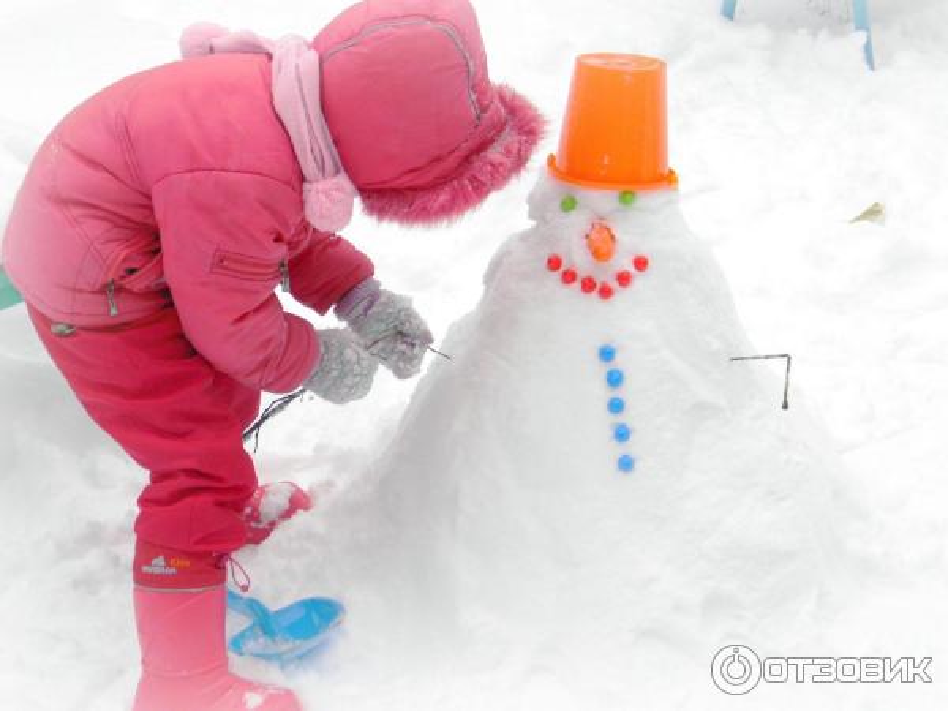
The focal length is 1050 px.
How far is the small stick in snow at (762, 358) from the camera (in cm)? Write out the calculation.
Edges: (729, 359), (792, 359)
Actual size ≈ 7.4 cm
Size in pixels = 792 − 729 = 63 px
Depth = focal length × actual size / size in pixels = 1050 × 7.4 / 63 = 123.3 cm
